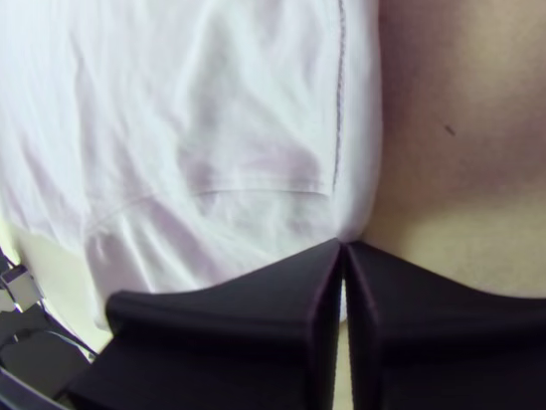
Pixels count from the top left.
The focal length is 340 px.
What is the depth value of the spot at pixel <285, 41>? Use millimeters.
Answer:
96
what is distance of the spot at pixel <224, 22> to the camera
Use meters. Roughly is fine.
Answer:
0.11
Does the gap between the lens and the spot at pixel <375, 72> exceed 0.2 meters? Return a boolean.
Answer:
false
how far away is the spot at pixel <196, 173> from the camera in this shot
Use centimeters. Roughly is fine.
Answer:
14
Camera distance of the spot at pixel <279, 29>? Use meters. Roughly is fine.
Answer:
0.10
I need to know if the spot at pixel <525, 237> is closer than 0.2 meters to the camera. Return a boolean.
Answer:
true
